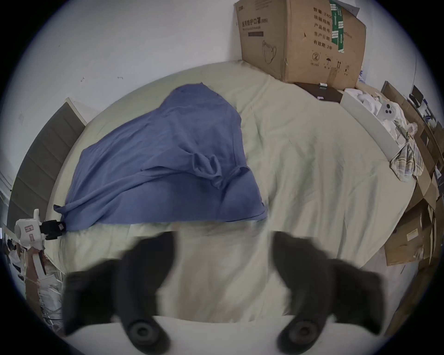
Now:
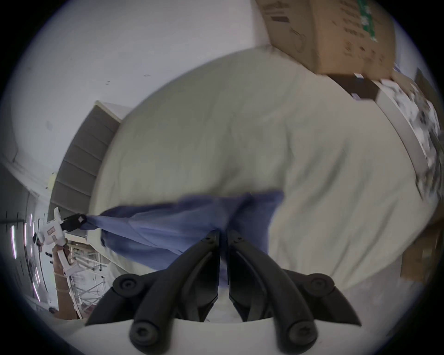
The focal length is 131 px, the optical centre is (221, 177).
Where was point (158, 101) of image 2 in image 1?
[127, 102]
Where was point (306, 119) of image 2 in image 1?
[275, 112]
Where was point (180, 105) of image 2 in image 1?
[148, 104]
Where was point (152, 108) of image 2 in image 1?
[119, 109]
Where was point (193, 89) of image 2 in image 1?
[163, 91]
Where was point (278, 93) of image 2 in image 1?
[247, 93]
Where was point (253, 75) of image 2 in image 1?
[223, 80]
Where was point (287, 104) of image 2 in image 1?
[255, 100]
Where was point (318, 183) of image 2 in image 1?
[295, 165]
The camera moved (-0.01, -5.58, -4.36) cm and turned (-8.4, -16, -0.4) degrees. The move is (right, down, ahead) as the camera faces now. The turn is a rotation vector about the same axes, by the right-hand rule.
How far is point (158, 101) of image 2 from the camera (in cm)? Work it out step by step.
In image 1: (127, 102)
Lens distortion: too large to triangulate
Estimated depth ~ 64.9 cm
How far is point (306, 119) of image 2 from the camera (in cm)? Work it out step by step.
In image 1: (275, 112)
Lens distortion: too large to triangulate
Estimated depth ~ 24.9 cm
